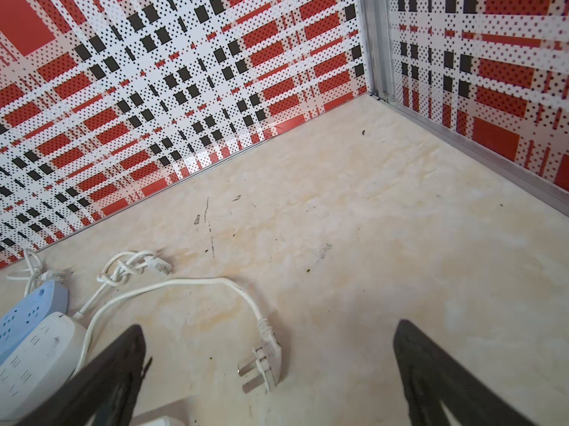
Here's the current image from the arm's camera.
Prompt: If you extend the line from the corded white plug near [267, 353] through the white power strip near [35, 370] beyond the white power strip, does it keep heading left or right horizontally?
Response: left

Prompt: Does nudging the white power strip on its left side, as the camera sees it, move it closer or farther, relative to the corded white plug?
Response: closer

